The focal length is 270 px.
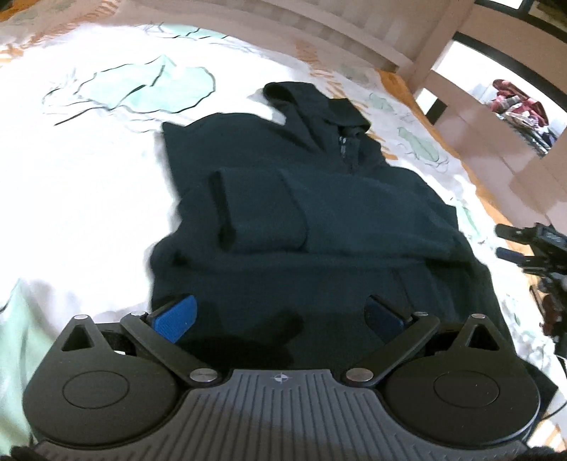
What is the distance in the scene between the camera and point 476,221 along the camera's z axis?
48.1 cm

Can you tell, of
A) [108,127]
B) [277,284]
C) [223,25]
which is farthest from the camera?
[223,25]

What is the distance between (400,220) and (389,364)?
24.2cm

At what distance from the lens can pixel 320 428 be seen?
44 millimetres

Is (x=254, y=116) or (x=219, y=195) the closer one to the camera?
(x=219, y=195)

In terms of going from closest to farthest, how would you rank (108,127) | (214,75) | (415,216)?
(108,127) < (415,216) < (214,75)

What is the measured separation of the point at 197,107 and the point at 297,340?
1.040 ft

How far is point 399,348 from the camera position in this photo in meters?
0.07

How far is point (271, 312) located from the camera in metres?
0.16

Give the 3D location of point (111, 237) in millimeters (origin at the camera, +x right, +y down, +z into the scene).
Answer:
(-119, -2, 156)

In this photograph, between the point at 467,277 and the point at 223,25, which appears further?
the point at 223,25

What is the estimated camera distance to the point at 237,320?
151mm

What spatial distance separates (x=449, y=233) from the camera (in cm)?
30.7

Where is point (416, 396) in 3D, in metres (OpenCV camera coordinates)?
(0.032, 0.037, 0.049)

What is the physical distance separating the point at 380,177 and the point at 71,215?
0.37m

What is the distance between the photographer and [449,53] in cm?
84.4

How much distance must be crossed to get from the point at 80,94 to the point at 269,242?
34.4 centimetres

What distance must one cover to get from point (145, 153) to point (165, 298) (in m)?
0.15

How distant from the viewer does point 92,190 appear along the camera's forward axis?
0.17 meters

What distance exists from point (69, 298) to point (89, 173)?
0.12 metres

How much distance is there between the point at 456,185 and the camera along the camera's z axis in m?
0.54

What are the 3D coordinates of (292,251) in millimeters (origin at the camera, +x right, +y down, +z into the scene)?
(7, 9, 197)

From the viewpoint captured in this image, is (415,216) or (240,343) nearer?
(240,343)
